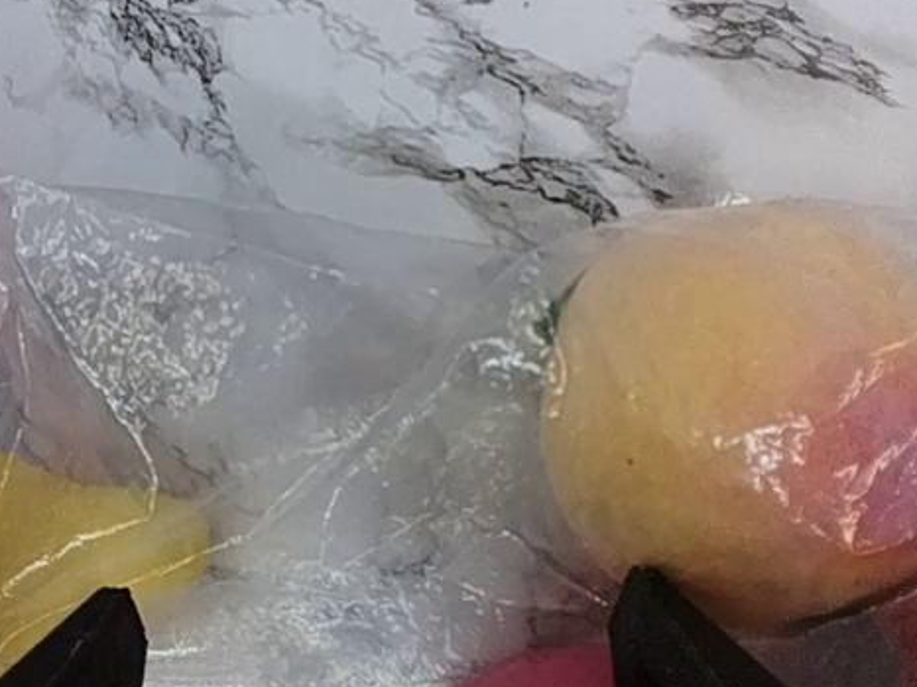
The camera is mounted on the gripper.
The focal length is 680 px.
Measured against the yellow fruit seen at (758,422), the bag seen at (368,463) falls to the left in the image.
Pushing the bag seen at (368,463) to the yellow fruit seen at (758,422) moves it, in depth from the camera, closer
